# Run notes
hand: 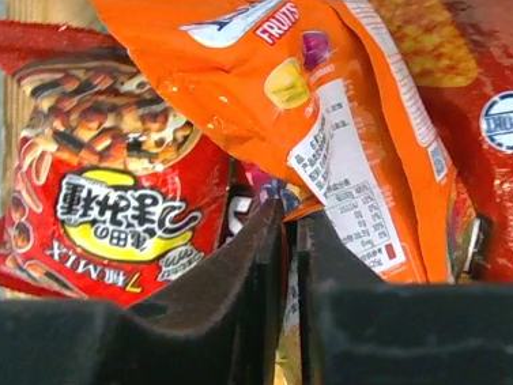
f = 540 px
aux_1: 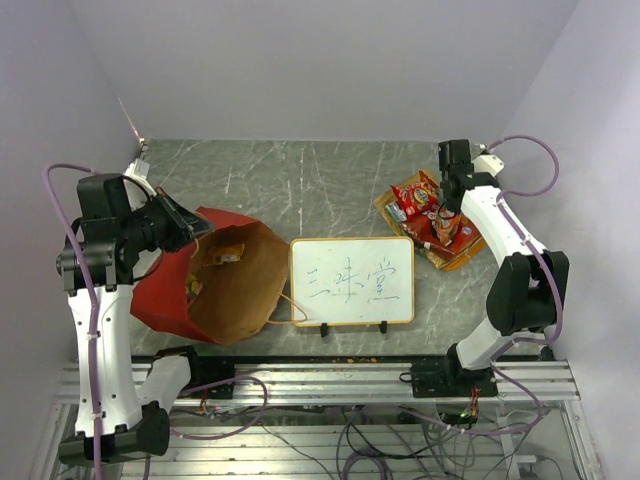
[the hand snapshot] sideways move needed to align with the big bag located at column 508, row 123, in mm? right 78 millimetres
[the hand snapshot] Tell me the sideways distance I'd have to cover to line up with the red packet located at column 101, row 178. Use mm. left 73 millimetres
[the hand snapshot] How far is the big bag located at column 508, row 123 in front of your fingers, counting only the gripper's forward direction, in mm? 57 millimetres
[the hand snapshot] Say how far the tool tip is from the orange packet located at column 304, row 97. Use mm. 38 millimetres
